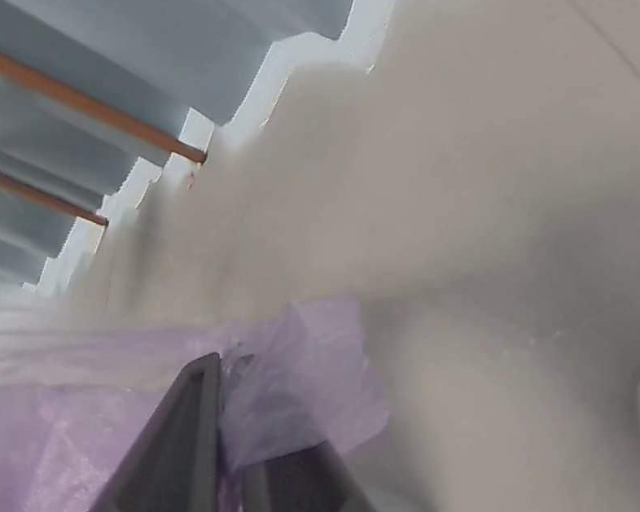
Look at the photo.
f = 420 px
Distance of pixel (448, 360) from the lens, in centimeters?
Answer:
31.8cm.
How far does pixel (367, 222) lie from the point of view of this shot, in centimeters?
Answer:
40.2cm.
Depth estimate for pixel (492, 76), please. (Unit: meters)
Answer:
0.347m.
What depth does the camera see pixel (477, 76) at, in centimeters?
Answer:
35.8cm.
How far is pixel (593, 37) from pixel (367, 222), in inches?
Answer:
9.9in.
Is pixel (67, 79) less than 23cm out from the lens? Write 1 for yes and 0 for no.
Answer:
0
